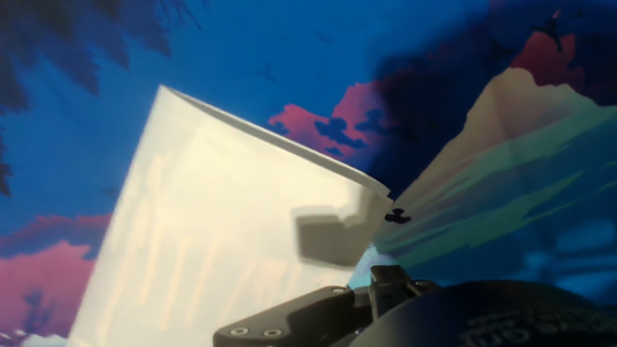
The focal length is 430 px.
Would you say point column 594, row 63 or point column 591, row 265 is farther from the camera? point column 591, row 265
Work out how far point column 229, row 29 is from the camera's viewpoint. In centimeters, please. 24.0 cm
Distance of point column 25, row 224 from the lens? In centimeters, please. 27.4 cm
Can you tell how far point column 12, row 114 is from the camera? In centimeters, please. 25.3 cm
